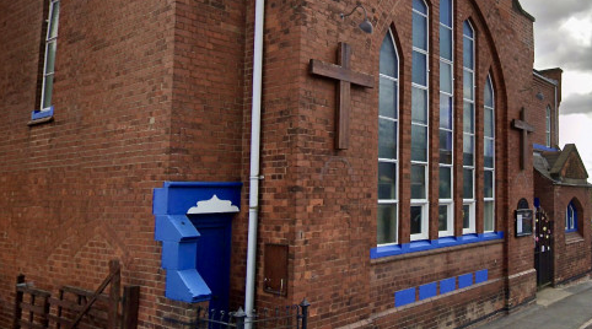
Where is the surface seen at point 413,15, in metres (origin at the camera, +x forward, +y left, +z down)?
(9.49, -2.10, -2.66)

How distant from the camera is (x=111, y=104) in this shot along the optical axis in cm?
793

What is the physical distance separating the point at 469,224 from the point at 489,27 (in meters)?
4.24

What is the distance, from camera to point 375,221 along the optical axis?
8386 millimetres

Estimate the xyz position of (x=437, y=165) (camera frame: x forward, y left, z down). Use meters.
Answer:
(9.83, -2.58, 0.01)

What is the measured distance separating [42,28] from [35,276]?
4.09m

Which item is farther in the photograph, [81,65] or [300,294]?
[81,65]

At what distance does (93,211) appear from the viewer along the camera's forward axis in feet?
26.6

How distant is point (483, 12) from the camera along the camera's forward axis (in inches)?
440

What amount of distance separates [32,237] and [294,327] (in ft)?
16.0

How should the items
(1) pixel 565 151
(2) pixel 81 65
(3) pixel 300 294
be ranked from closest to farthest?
(3) pixel 300 294 < (2) pixel 81 65 < (1) pixel 565 151

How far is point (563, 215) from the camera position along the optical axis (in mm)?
16436

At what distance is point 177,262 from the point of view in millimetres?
6783

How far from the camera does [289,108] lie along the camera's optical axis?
713 cm

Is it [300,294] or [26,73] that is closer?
[300,294]

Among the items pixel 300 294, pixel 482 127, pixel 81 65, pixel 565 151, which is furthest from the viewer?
pixel 565 151

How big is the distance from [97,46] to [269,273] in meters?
4.16

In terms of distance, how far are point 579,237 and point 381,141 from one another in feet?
40.6

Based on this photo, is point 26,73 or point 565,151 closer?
point 26,73

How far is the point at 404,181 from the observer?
357 inches

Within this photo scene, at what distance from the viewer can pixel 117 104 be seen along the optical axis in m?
7.81

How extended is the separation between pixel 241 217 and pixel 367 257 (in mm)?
1924

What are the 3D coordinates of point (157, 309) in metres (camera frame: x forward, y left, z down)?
(7.08, 1.58, 1.68)
